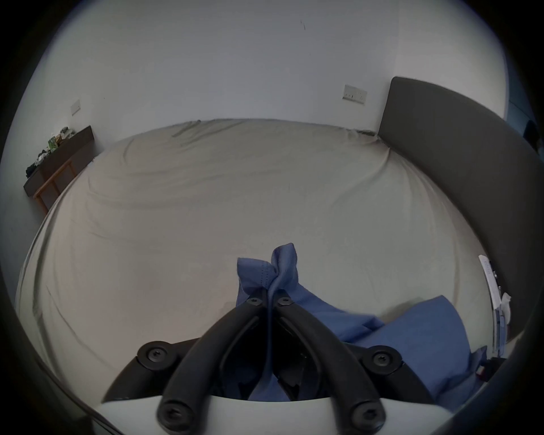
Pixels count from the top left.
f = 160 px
Estimate the camera's range to point 289,179.
About 0.392 m.
Give me the depth of point 293,314.
Somewhere near 0.075 m.
Which one's further back, point 195,148 or point 252,243?
Point 195,148 is the farther one.
Which one is more in the foreground, point 353,102 or point 150,328?
Point 150,328, it seems.
I want to know how far point 195,148 is from point 353,102.
The distance is about 1.012 m.
